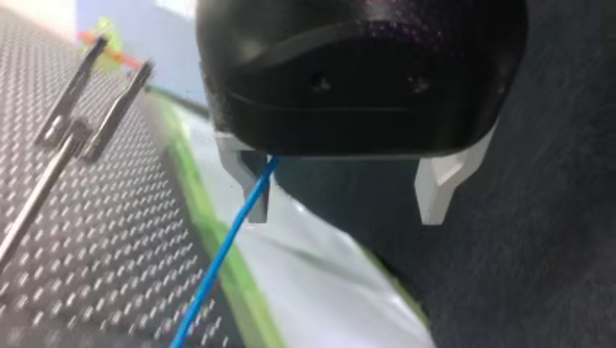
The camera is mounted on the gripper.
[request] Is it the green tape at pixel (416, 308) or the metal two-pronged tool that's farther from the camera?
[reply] When the green tape at pixel (416, 308) and the metal two-pronged tool are compared by camera distance, the farther is the green tape.
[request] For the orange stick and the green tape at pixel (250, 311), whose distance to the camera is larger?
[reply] Checking the orange stick against the green tape at pixel (250, 311), the farther from the camera turns out to be the orange stick.
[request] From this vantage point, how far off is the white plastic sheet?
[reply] The white plastic sheet sits 0.575 meters from the camera.
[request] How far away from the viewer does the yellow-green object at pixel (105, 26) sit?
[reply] Seen from the camera, the yellow-green object at pixel (105, 26) lies at a depth of 0.813 meters.
